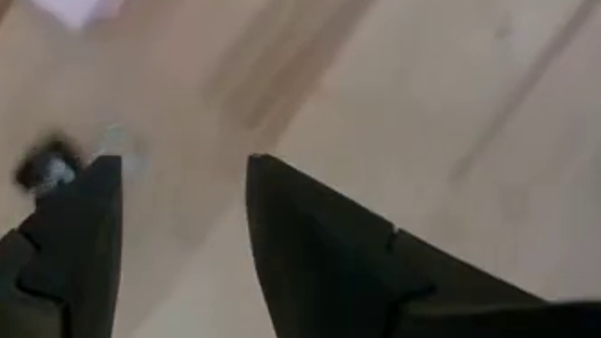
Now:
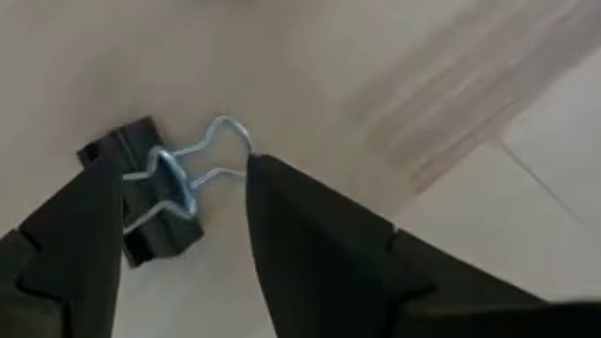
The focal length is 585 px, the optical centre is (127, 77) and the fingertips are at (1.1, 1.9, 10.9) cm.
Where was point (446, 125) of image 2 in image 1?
[279, 86]
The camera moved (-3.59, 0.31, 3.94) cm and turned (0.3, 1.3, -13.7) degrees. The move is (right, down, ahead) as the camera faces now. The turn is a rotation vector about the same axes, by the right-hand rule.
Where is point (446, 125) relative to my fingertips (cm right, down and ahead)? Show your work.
Match in image 1: (279, 86)
Lens distortion: small
Without the rotation = (279, 86) rotated by (-0.3, -1.3, 13.7) degrees = (258, 123)
Parallax in x = 258 − 446 = -188 px
Pixels from centre = 258 − 127 = 131 px
Depth = (focal length × move right − pixels from centre × move ahead) ÷ parallax = (585 × (-3.59) − 131 × 3.94) ÷ (-188) = (-2100.15 − 516.14) ÷ (-188) = -2616.29 ÷ (-188) = 13.9 cm
Right of the camera = (x − centre x) × depth ÷ focal length = (446 − 127) × 13.9 ÷ 585 = 7.6 cm
Down from the camera = (y − centre y) × depth ÷ focal length = (125 − 77) × 13.9 ÷ 585 = 1.1 cm
Offset = (right, down, depth) − fingertips = (7.6, 1.1, 13.9) − (1.1, 1.9, 10.9) = (6.5, -0.8, 3.0) cm
Would the fingertips close on that exact spot? no
